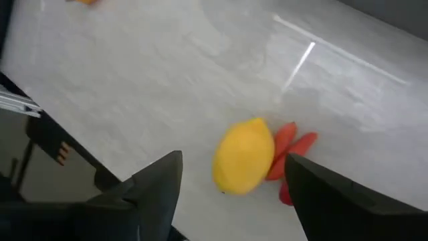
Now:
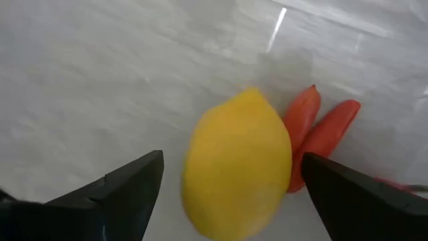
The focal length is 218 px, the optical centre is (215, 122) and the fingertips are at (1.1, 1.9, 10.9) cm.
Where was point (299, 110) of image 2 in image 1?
[282, 134]
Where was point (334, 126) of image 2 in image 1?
[301, 146]
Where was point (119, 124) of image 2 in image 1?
[174, 121]
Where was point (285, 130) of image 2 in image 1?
[273, 144]
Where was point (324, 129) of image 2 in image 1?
[296, 146]
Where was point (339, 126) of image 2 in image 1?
[304, 146]
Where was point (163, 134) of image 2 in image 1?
[202, 134]
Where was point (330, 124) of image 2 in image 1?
[300, 144]
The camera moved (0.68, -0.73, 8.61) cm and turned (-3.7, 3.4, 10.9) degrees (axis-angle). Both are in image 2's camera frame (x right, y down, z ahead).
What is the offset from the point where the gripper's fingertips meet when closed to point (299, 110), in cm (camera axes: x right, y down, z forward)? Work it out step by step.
Same point in image 1: (282, 134)
Lens distortion: small
With the camera's turn undone = (282, 134) rotated by (3.7, -3.4, -10.9) degrees = (268, 108)
Disparity in x = 268 - 299 = -31 px
Pixels from centre = 268 - 215 = 53 px
Depth = (focal length * move right - pixels from centre * move ahead) / disparity = (218 * 0.68 - 53 * 8.61) / (-31) = (148.24 - 456.33) / (-31) = -308.09 / (-31) = 9.9 cm
Right of the camera = (x - centre x) * depth / focal length = (299 - 215) * 9.9 / 218 = 3.8 cm
Down from the camera = (y - centre y) * depth / focal length = (110 - 122) * 9.9 / 218 = -0.5 cm
From the fingertips = (right, down, depth) - fingertips = (3.8, -0.5, 9.9) - (1.1, 1.9, 10.9) = (2.7, -2.4, -1.0) cm
If I closed now, would that point be between the fingertips? no
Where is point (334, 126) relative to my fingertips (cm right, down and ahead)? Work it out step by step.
Same point in image 1: (301, 146)
Lens distortion: small
With the camera's turn undone = (301, 146) rotated by (3.7, -3.4, -10.9) degrees = (288, 116)
Disparity in x = 288 - 334 = -46 px
Pixels from centre = 288 - 215 = 73 px
Depth = (focal length * move right - pixels from centre * move ahead) / disparity = (218 * 0.68 - 73 * 8.61) / (-46) = (148.24 - 628.53) / (-46) = -480.29 / (-46) = 10.4 cm
Right of the camera = (x - centre x) * depth / focal length = (334 - 215) * 10.4 / 218 = 5.7 cm
Down from the camera = (y - centre y) * depth / focal length = (126 - 122) * 10.4 / 218 = 0.2 cm
From the fingertips = (right, down, depth) - fingertips = (5.7, 0.2, 10.4) - (1.1, 1.9, 10.9) = (4.6, -1.7, -0.5) cm
If I closed now, would that point be between the fingertips? maybe
